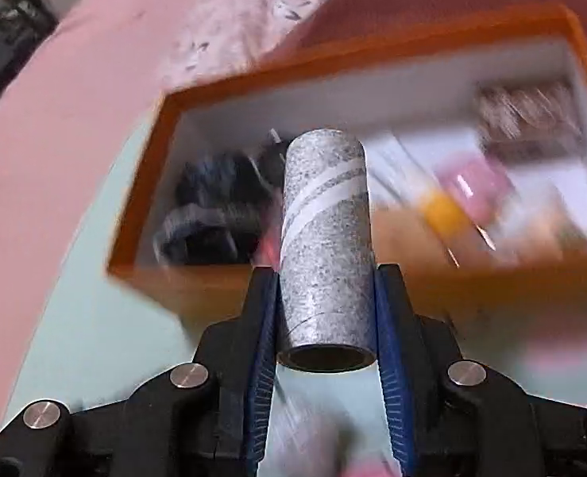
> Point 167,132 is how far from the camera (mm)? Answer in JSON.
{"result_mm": 279}
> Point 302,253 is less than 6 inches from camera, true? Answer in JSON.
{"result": true}
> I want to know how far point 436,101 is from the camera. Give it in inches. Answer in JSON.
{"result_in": 10.0}
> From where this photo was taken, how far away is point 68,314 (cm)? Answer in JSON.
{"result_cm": 34.3}
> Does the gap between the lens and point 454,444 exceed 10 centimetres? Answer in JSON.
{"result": false}
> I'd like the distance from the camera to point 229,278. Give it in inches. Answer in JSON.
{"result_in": 8.3}
